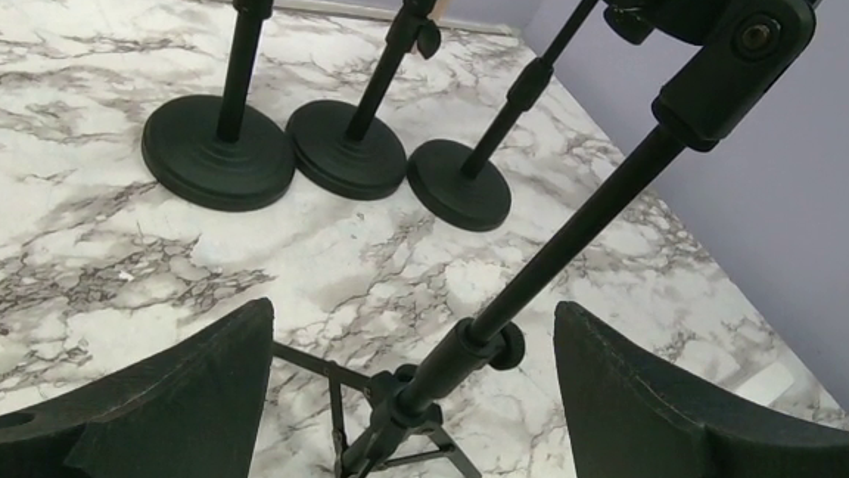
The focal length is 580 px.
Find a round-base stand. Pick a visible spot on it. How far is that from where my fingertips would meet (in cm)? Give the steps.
Where the fingertips would meet: pixel (413, 315), depth: about 14.9 cm
Round-base stand: pixel (239, 176), depth: about 42.4 cm
Ahead = object depth - fingertip depth = 42.4 - 14.9 = 27.5 cm
Right of the fingertips: about -14.0 cm
Down from the fingertips: about -6.7 cm
Total distance = sqrt(ahead^2 + right^2 + down^2) = sqrt(27.5^2 + (-14.0)^2 + (-6.7)^2) = 31.6 cm
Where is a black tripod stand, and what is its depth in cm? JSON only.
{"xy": [753, 28], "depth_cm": 13.3}
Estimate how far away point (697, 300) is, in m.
0.647
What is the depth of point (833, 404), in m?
0.643
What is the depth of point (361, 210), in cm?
48.7
